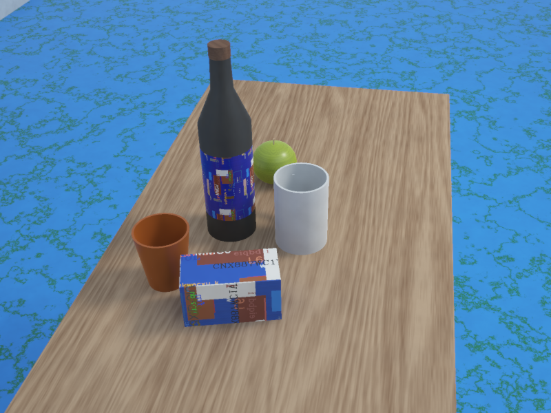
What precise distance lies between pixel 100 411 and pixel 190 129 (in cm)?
66.2

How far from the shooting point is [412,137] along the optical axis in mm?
1275

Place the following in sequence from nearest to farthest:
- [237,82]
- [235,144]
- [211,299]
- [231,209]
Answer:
1. [211,299]
2. [235,144]
3. [231,209]
4. [237,82]

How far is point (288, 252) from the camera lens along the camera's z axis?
39.60 inches

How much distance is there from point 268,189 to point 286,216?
0.18 m

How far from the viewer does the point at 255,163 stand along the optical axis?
112.7 cm

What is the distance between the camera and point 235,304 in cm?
87.1

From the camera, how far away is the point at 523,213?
96.47 inches

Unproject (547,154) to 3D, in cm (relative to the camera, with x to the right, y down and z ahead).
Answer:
(111.4, -21.3, 277.4)

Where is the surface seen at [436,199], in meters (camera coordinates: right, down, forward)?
(0.263, -0.011, 1.109)

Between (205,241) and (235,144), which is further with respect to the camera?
(205,241)

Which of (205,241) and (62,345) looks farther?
(205,241)

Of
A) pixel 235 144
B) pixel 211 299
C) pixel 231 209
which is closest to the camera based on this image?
pixel 211 299

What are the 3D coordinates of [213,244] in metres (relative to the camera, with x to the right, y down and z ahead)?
(-0.093, 0.057, 1.027)

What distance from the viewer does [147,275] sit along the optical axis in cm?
93.3

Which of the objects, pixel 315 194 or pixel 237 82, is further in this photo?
pixel 237 82

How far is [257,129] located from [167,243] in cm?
42.0

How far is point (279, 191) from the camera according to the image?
0.95 m

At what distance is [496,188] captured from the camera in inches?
101.63

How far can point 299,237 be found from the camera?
0.98 meters

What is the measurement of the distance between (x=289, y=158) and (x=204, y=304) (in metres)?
0.34

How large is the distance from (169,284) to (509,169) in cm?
207.2

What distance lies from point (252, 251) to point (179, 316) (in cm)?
13.0
